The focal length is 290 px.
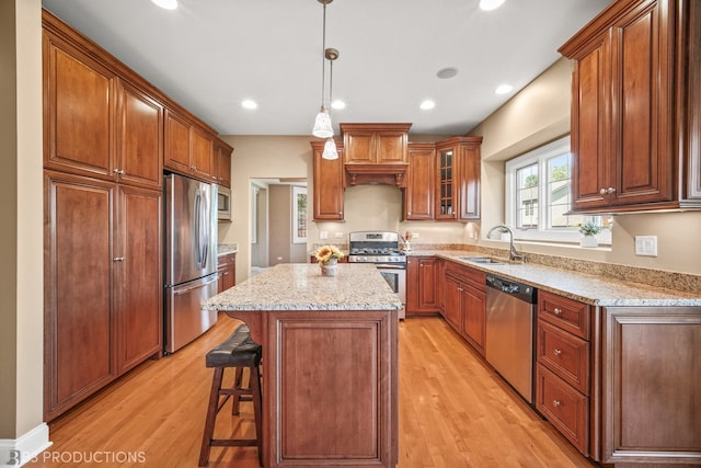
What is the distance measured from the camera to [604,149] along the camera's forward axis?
170 cm

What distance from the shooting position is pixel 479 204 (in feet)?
13.3

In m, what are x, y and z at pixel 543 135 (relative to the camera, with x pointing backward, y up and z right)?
(-2.88, 0.97, 1.91)

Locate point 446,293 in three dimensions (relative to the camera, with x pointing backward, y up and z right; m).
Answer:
(-3.69, -0.75, 1.22)

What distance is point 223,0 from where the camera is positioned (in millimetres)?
1836

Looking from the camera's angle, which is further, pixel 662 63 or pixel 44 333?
pixel 44 333

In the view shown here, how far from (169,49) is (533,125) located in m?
3.31

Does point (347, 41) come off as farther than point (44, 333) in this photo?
Yes

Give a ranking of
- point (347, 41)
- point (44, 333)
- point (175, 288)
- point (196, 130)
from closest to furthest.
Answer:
point (44, 333), point (347, 41), point (175, 288), point (196, 130)

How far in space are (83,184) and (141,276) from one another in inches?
34.6

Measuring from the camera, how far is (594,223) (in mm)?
2445

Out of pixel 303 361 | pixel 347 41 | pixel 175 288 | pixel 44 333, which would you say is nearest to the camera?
pixel 303 361

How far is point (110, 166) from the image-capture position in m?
2.13

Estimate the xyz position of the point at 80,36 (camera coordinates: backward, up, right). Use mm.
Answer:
(-1867, 1266, -1733)

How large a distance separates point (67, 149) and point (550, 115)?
3666 mm

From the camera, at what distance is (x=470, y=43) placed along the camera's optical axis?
7.40 feet

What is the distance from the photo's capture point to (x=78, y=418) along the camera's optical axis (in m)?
1.90

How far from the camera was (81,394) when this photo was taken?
193 centimetres

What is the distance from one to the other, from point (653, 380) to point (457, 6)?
2379mm

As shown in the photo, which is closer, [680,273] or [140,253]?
[680,273]

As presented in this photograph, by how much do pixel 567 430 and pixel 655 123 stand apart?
1.67 metres

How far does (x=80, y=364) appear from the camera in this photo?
1923 millimetres

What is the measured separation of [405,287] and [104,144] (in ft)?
11.2
